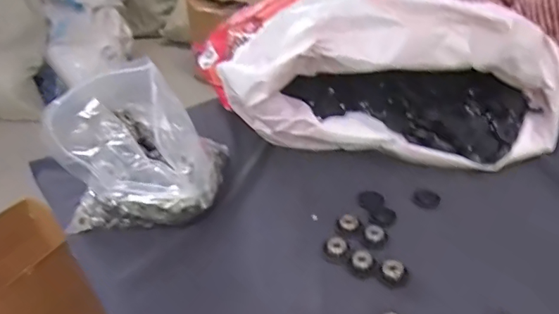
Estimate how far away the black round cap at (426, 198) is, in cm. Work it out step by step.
Opposite edges: (412, 198), (440, 198)
True span ~ 3.6 cm
Span in the image = 440 - 412 = 28 px
Focal length ~ 500 px
Depth = focal length * true span / span in the image = 500 * 3.6 / 28 = 64.3 cm
